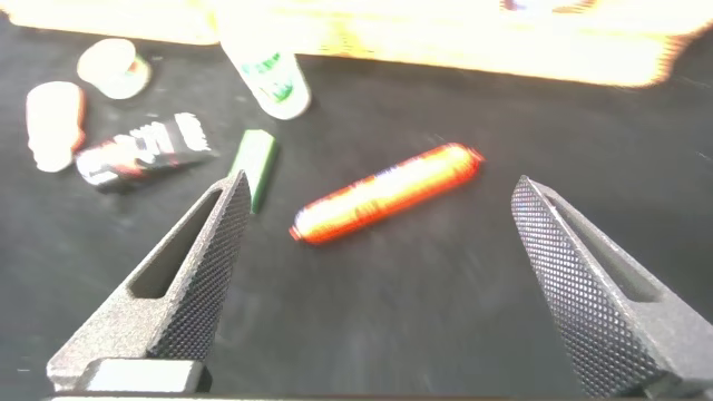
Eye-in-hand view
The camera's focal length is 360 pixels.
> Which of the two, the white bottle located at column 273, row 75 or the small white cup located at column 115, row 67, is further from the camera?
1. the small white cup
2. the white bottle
1
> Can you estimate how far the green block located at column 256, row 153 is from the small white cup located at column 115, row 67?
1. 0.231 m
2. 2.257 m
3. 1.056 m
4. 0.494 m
1
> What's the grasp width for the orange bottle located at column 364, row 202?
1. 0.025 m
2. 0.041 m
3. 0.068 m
2
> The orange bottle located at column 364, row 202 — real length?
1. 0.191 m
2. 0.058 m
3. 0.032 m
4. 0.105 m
1
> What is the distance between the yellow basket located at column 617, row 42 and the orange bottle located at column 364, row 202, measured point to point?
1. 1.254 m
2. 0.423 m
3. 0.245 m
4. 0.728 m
3
